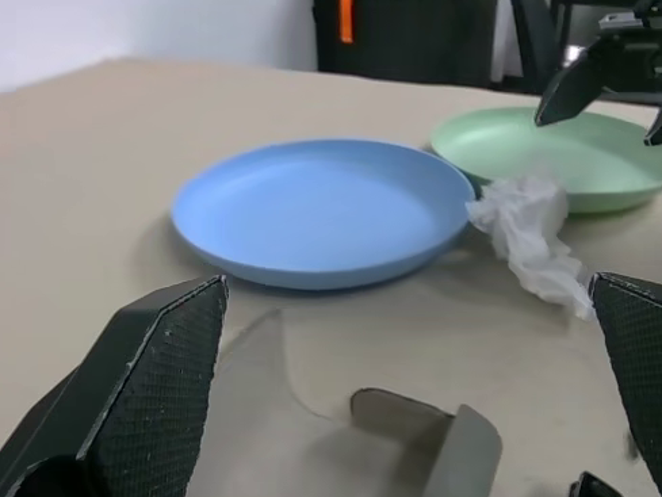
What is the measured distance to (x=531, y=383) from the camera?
0.23 meters

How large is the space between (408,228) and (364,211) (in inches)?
1.44

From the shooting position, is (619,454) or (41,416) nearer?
(41,416)

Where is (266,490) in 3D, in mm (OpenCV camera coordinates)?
(-23, 87, 193)

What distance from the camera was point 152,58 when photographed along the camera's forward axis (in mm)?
866

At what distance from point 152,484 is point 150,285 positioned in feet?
0.83

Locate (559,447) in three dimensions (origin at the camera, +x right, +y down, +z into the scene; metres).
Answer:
(0.088, 0.077, 0.200)

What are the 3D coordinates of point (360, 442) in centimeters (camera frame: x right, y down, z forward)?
(1.2, 7.6, 20.8)

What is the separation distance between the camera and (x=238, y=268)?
282 mm

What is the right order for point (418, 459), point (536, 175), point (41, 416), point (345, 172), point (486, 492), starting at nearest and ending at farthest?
point (41, 416) < point (486, 492) < point (418, 459) < point (536, 175) < point (345, 172)

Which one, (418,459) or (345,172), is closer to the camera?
(418,459)

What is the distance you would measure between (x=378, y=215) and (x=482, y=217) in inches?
3.60

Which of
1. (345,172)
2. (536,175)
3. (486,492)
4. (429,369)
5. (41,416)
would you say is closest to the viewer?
(41,416)

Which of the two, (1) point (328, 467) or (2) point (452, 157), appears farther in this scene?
(2) point (452, 157)

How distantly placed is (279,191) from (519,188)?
17.8cm

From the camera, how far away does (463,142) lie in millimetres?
484

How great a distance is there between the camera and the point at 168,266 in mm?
327

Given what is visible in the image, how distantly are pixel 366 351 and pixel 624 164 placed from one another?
1.018ft

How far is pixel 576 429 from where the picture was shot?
0.21 m

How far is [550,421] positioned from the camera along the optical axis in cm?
21.1

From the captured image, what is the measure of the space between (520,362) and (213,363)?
18.6 cm

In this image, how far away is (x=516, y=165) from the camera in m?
0.43

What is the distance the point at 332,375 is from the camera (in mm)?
241
